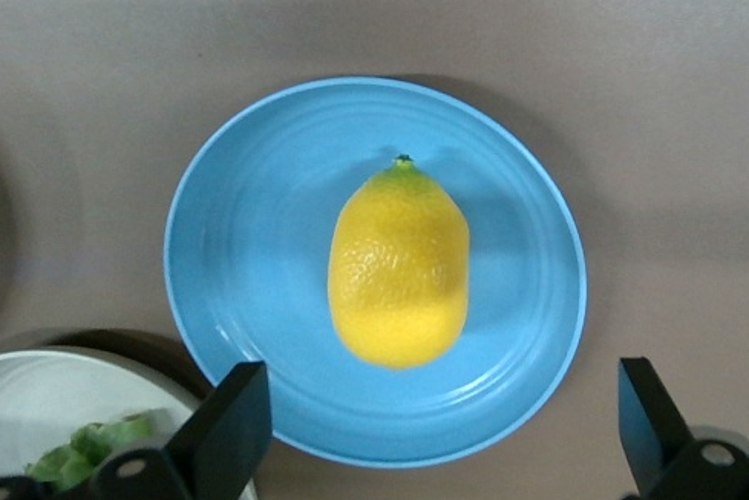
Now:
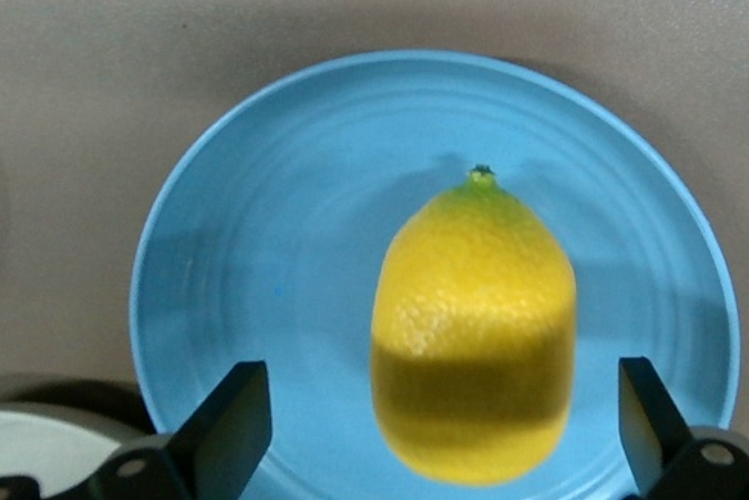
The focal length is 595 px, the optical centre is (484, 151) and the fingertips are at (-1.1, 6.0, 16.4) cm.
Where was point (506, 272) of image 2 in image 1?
[412, 225]
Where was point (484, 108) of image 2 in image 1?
[410, 114]
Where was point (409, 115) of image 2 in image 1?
[356, 119]
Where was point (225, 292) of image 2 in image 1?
[231, 248]
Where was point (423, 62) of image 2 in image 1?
[363, 85]
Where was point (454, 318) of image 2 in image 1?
[377, 255]
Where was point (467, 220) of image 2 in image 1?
[389, 192]
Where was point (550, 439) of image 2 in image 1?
[451, 338]
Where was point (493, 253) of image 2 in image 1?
[405, 214]
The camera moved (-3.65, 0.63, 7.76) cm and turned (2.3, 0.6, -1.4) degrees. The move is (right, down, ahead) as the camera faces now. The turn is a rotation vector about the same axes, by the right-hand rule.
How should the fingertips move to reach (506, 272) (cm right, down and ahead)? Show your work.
Same point in image 1: (412, 225)
Lens distortion: small
Corrected for the turn = (412, 225) rotated by (-2.3, -0.6, 1.4) degrees = (403, 248)
Disparity in x = 403 - 506 = -103 px
Pixels from centre = 403 - 484 = -81 px
Depth = (focal length * move right - pixels from centre * move ahead) / disparity = (595 * (-3.65) - (-81) * 7.76) / (-103) = (-2171.75 - (-628.56)) / (-103) = -1543.19 / (-103) = 15.0 cm
Right of the camera = (x - centre x) * depth / focal length = (506 - 484) * 15.0 / 595 = 0.6 cm
Down from the camera = (y - centre y) * depth / focal length = (272 - 151) * 15.0 / 595 = 3.1 cm
From the fingertips = (right, down, depth) - fingertips = (0.6, 3.1, 15.0) - (-1.1, 6.0, 16.4) = (1.7, -2.9, -1.4) cm
Between the fingers? no
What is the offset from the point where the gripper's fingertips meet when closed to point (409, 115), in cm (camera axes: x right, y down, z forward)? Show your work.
Same point in image 1: (356, 119)
Lens distortion: small
Corrected for the turn = (356, 119) rotated by (-2.3, -0.6, 1.4) degrees = (350, 140)
Disparity in x = 350 - 409 = -59 px
Pixels from centre = 350 - 484 = -134 px
Depth = (focal length * move right - pixels from centre * move ahead) / disparity = (595 * (-3.65) - (-134) * 7.76) / (-59) = (-2171.75 - (-1039.84)) / (-59) = -1131.91 / (-59) = 19.2 cm
Right of the camera = (x - centre x) * depth / focal length = (409 - 484) * 19.2 / 595 = -2.4 cm
Down from the camera = (y - centre y) * depth / focal length = (115 - 151) * 19.2 / 595 = -1.2 cm
From the fingertips = (right, down, depth) - fingertips = (-2.4, -1.2, 19.2) - (-1.1, 6.0, 16.4) = (-1.3, -7.2, 2.8) cm
Between the fingers? no
